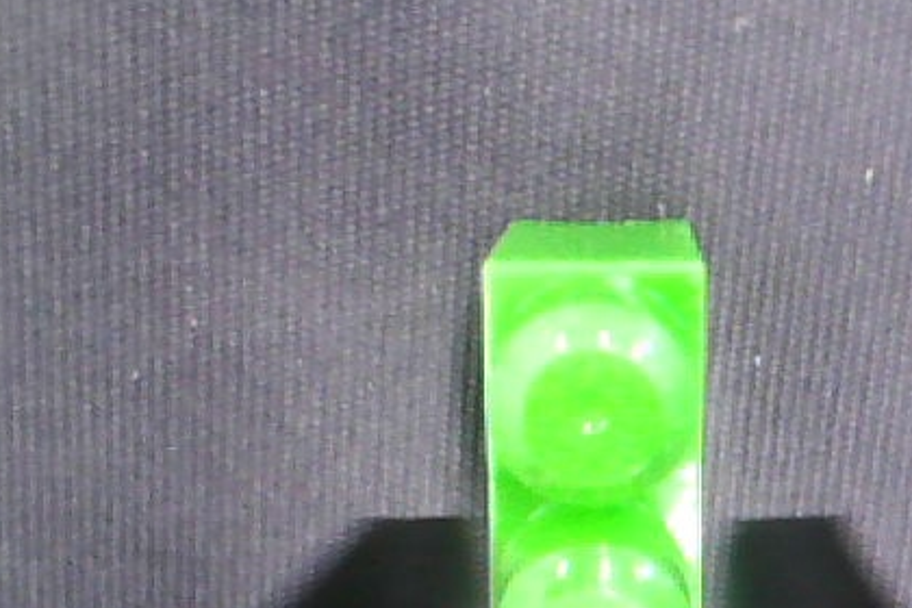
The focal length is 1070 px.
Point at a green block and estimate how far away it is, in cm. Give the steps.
Location: (593, 307)
Endpoints: (489, 478), (700, 478)
Apparent span = 700 - 489 = 211 px
Actual span ~ 2.9 cm
Depth = focal length * actual span / apparent span = 1070 * 2.9 / 211 = 14.7 cm
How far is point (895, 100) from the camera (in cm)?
17.5
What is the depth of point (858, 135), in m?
0.176
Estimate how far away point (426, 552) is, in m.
0.098
